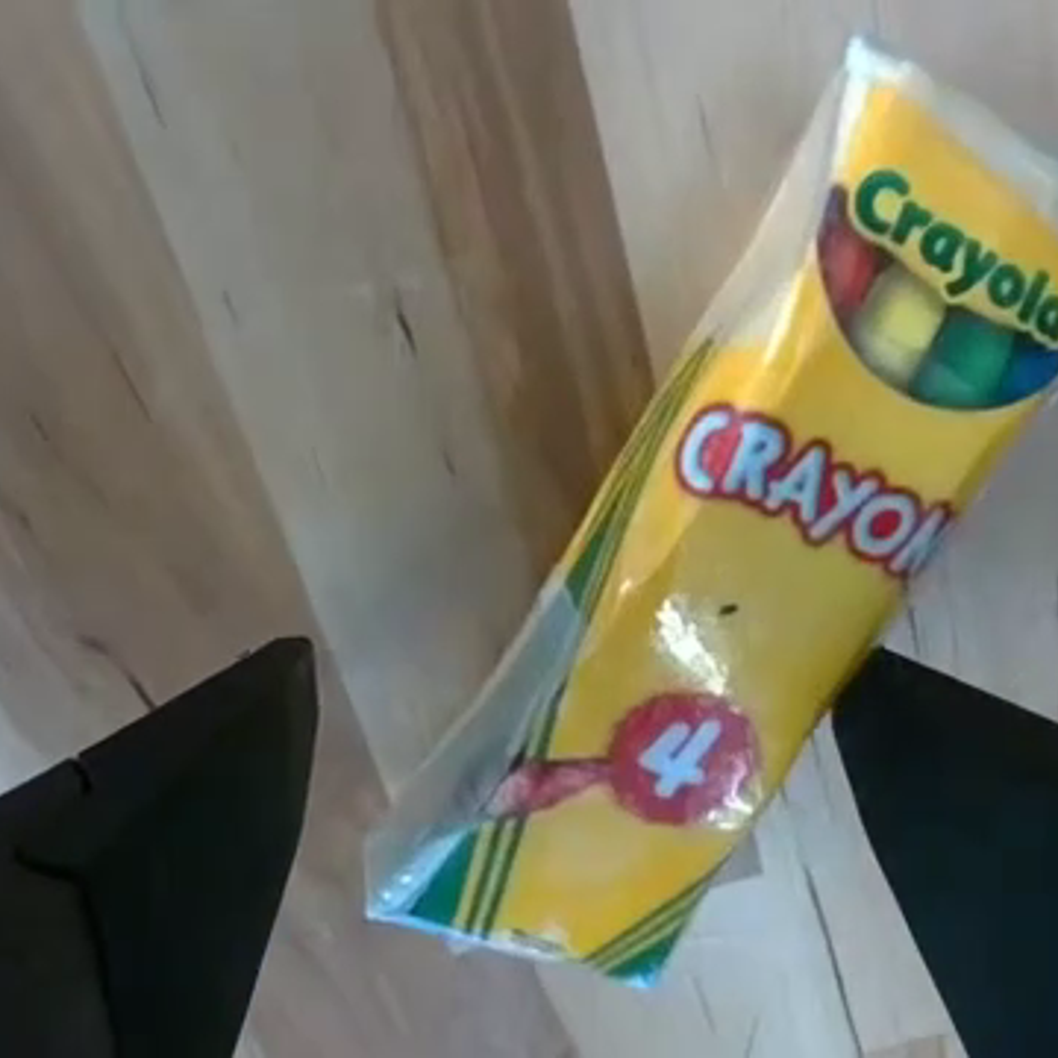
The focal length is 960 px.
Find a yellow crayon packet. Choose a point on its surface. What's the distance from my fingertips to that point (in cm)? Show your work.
Where the fingertips would meet: at (579, 705), depth: about 11.0 cm
Yellow crayon packet: at (780, 559), depth: about 8.4 cm
Forward = object depth - fingertip depth = 8.4 - 11.0 = -2.6 cm
Right of the fingertips: about 1.5 cm
Down from the fingertips: about -1.7 cm
Total distance = sqrt(forward^2 + right^2 + down^2) = sqrt((-2.6)^2 + 1.5^2 + (-1.7)^2) = 3.4 cm
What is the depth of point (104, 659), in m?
0.112
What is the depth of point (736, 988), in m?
0.137
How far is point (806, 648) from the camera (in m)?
0.087
